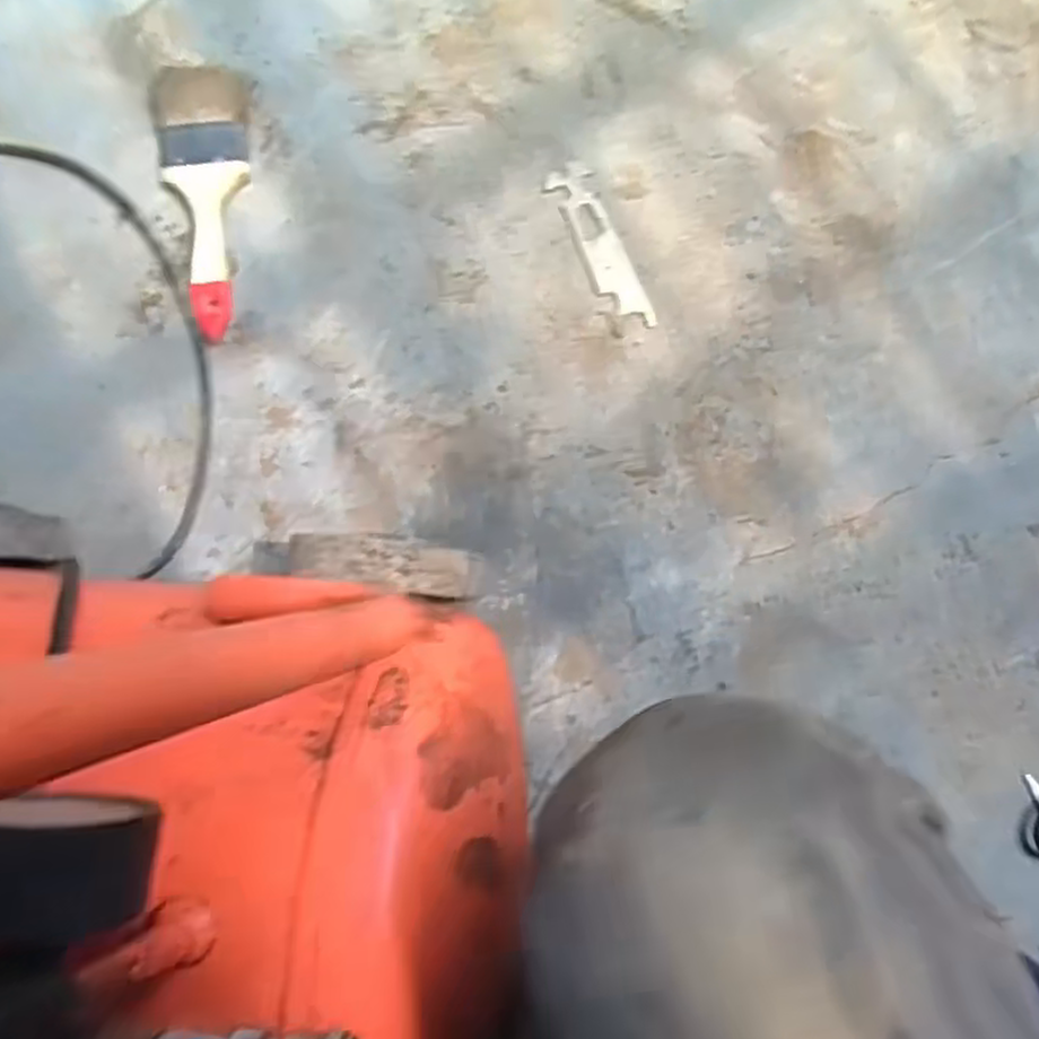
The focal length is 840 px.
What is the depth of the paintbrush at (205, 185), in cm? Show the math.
Opposite edges: (205, 65), (205, 340)
True size parallel to the image plane ≈ 20.0 cm
Size in the image = 340 − 65 = 275 px
Distance from the camera = focal length × true size / size in the image = 840 × 20.0 / 275 = 61.1 cm
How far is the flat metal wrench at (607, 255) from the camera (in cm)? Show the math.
Opposite edges: (569, 163), (654, 327)
True size parallel to the image plane ≈ 13.4 cm
Size in the image = √((654 − 569)² + (327 − 163)²) = 185 px
Distance from the camera = focal length × true size / size in the image = 840 × 13.4 / 185 = 60.8 cm
